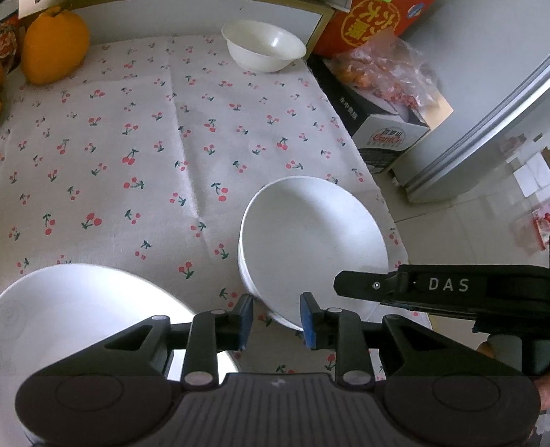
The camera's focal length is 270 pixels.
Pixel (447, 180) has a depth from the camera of 0.672 meters.
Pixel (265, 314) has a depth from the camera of 0.190 meters.
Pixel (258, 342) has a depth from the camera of 0.179 meters.
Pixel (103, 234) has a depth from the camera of 0.173 meters.
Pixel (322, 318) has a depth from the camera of 0.106 meters.
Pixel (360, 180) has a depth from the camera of 0.283 meters.
